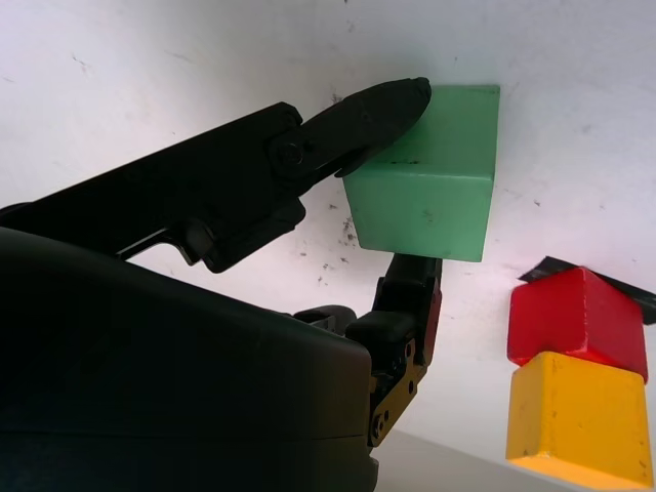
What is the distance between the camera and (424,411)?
58.3 cm

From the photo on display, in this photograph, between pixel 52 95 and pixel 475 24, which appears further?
pixel 52 95

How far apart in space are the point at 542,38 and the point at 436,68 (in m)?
0.035

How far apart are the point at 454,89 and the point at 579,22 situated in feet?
0.133

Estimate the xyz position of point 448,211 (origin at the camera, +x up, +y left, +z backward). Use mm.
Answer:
(12, -36, -131)

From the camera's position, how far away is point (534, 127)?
6.10 inches

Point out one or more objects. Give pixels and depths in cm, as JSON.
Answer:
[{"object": "green block", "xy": [431, 185], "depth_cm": 12.3}]

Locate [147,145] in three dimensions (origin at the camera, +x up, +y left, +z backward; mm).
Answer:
(59, 110, -231)

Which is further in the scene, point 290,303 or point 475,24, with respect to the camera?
point 290,303

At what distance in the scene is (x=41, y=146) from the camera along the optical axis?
0.265 metres

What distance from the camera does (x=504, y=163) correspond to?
0.173 m

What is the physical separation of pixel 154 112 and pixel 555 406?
0.243 metres

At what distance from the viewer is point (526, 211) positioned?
0.192 metres

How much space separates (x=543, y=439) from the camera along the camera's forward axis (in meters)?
0.177

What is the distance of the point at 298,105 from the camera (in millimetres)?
177

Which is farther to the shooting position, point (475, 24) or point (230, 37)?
point (230, 37)

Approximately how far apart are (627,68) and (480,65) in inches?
1.79

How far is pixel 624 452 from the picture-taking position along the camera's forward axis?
0.568ft
